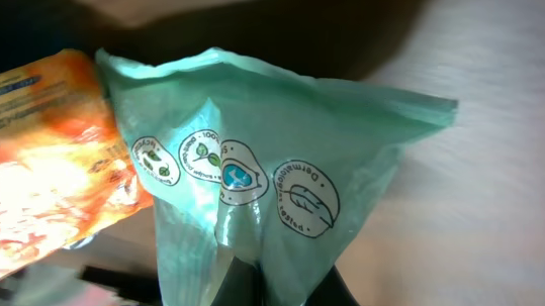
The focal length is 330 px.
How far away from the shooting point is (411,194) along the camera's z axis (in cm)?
10.4

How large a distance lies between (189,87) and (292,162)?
0.122ft

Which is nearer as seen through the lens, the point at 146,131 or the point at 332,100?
the point at 332,100

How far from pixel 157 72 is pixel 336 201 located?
62mm

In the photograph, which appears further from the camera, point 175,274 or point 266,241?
point 175,274

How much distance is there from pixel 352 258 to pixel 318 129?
4.34 inches

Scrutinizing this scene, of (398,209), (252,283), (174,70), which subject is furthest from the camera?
(398,209)

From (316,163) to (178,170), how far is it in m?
0.042

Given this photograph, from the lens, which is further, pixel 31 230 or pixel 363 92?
pixel 31 230

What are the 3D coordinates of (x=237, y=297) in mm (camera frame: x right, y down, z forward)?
(-7, 28, 64)

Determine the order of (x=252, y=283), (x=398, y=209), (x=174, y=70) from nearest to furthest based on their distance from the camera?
(x=252, y=283)
(x=174, y=70)
(x=398, y=209)

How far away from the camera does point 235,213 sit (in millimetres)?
77

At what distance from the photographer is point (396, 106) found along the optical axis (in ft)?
0.231

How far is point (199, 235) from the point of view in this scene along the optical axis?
9.5 cm

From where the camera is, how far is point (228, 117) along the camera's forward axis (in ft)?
0.262

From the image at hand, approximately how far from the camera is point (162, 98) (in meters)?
0.093

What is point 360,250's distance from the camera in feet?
0.500

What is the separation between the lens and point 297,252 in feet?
0.228

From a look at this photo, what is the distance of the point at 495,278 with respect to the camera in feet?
0.434

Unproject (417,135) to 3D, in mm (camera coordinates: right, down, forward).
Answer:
(31, -4, 69)

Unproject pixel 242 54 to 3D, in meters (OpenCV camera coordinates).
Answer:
(-0.008, -0.027, 0.088)

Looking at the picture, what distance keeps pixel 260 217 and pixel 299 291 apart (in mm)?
18
